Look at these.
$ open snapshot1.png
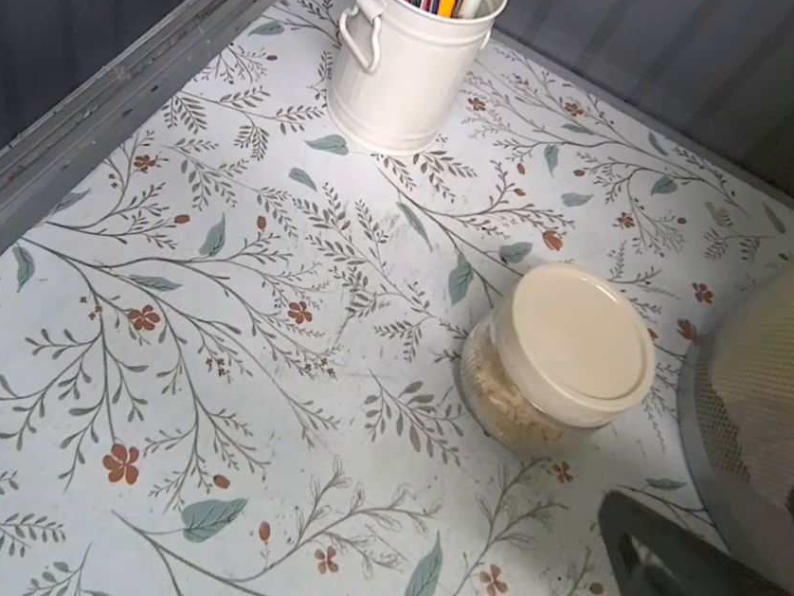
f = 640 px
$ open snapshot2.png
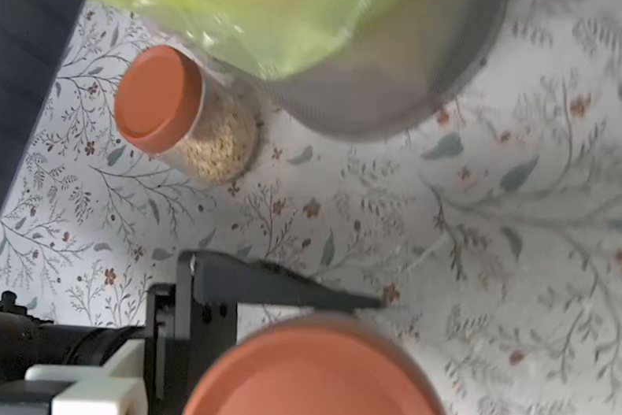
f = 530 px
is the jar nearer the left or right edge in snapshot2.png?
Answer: left
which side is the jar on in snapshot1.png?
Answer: right
